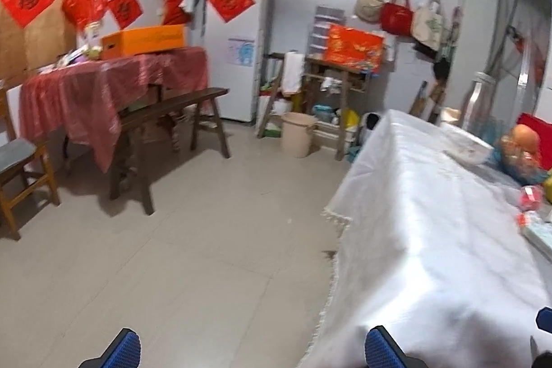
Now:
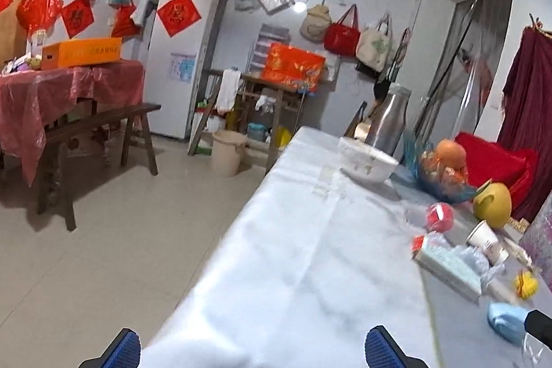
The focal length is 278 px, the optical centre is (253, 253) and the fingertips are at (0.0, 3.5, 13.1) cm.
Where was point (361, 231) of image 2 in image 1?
[482, 208]
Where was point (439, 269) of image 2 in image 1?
[539, 242]
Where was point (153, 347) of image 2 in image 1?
[392, 302]
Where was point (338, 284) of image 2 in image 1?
[487, 250]
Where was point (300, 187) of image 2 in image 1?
[429, 168]
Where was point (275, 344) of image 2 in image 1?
[475, 293]
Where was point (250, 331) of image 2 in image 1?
[459, 284]
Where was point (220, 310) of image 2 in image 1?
[435, 267]
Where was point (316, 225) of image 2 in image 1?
[455, 201]
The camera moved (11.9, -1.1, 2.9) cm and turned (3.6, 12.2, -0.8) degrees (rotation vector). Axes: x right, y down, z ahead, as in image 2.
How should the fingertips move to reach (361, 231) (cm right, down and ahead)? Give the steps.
Same point in image 1: (482, 208)
Lens distortion: too large to triangulate
Depth: about 31.1 cm
Right of the camera: about 12.8 cm
Down from the camera: about -2.6 cm
Offset = (right, down, depth) - fingertips = (12.8, -2.6, 31.1) - (0.0, 3.5, 13.1) = (12.8, -6.1, 18.0) cm
If I closed now, would that point be between the fingertips? no
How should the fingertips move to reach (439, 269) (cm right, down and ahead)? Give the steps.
Same point in image 1: (539, 242)
Lens distortion: too large to triangulate
Depth: about 27.9 cm
Right of the camera: about 22.5 cm
Down from the camera: about 1.9 cm
Offset = (right, down, depth) - fingertips = (22.5, 1.9, 27.9) - (0.0, 3.5, 13.1) = (22.5, -1.6, 14.8) cm
If I closed now, would that point be between the fingertips? no
